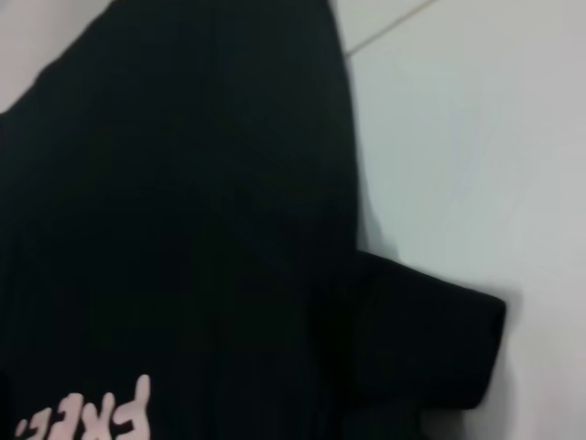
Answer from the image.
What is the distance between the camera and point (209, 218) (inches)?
Approximately 15.0 inches.

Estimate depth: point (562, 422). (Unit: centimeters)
Approximately 20.7 centimeters.

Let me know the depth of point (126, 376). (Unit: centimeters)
Approximately 37.4 centimeters.

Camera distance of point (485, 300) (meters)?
Approximately 0.237 meters.

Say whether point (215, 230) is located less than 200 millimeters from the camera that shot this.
No.

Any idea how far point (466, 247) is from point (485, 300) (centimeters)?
Approximately 2.9 centimeters.

